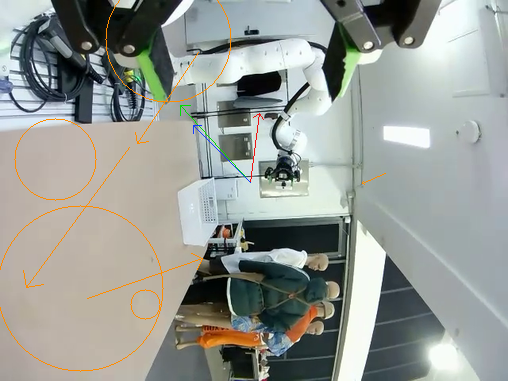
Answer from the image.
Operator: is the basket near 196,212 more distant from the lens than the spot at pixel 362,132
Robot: no
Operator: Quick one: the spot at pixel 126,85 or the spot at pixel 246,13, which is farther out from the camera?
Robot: the spot at pixel 246,13
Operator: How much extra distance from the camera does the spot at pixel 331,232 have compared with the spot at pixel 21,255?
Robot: 13.7 feet
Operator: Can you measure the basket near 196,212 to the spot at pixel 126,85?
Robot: 1.7 feet
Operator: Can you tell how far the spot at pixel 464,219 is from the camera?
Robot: 5.3 feet
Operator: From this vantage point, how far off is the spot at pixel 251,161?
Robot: 13.8 feet
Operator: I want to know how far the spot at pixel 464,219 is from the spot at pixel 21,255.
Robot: 7.4 feet
